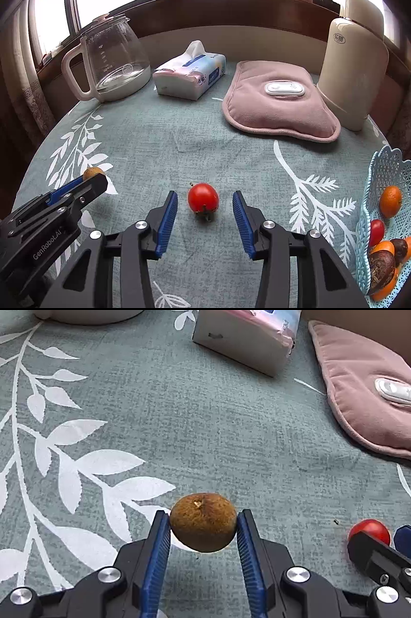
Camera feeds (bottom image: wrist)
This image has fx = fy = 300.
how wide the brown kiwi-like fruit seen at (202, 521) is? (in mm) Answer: 27mm.
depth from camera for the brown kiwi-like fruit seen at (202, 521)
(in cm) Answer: 11.1cm.
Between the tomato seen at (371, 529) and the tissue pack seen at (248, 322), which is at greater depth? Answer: The tissue pack.
